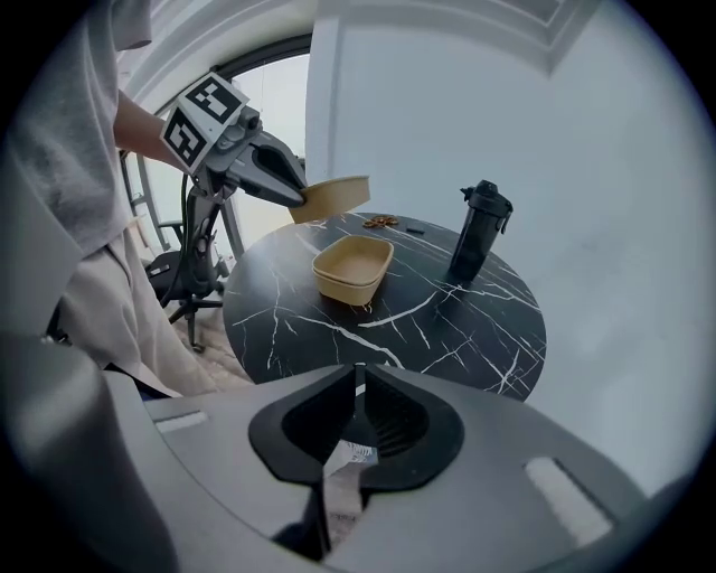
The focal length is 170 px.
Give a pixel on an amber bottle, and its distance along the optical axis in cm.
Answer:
Not in this picture
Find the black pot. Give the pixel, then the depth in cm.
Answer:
No black pot in this image
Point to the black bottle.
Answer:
(478, 231)
